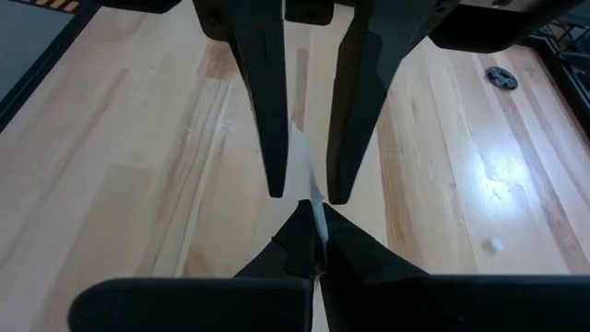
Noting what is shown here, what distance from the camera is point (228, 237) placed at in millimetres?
270

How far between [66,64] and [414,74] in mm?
457

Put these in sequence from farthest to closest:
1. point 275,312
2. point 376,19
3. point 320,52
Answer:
point 320,52 → point 376,19 → point 275,312

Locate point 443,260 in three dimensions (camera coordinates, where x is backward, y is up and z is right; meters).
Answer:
(-0.294, -0.096, 0.149)

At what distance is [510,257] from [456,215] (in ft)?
0.214

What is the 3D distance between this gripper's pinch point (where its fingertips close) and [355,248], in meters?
0.039

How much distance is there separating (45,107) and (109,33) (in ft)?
0.439

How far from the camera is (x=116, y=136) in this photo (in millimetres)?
305

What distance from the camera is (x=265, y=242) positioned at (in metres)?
0.274

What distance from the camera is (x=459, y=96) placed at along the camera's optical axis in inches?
17.22

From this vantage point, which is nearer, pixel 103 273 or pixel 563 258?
pixel 103 273

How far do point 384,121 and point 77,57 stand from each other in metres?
0.381

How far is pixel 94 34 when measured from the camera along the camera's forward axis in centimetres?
37.7

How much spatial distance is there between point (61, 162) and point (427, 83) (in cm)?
46.2

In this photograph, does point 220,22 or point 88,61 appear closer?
point 220,22

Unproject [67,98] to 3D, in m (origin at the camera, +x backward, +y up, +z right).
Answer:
(-0.319, 0.070, -0.243)

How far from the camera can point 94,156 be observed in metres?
0.289

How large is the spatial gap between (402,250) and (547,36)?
1.784 feet

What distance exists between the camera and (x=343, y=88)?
102 mm

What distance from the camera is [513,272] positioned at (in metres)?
0.300

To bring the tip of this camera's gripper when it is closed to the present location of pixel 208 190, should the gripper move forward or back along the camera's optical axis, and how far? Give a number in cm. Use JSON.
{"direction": "forward", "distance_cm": 18.2}

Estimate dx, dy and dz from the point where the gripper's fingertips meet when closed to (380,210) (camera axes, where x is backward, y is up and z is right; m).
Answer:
(-0.202, -0.031, 0.080)

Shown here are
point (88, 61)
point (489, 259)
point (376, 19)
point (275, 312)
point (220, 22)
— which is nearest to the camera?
point (275, 312)

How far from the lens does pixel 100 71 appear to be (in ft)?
1.138

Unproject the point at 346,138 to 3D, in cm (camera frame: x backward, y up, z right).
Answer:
(-9.1, 0.8, 1.6)

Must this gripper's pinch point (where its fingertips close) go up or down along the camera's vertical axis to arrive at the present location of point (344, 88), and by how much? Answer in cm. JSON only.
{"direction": "up", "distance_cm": 4.4}

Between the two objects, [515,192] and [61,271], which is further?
[515,192]
